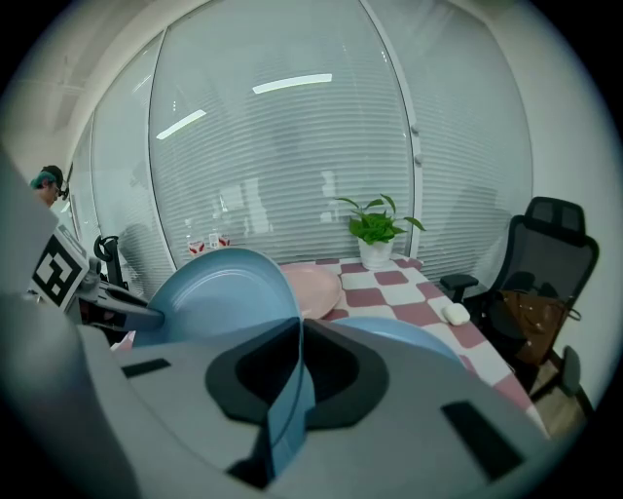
point (340,344) distance from viewpoint (m) = 0.066
camera depth of point (245,142) (m) = 0.420
point (372,292) vs point (226,127) closest = point (372,292)
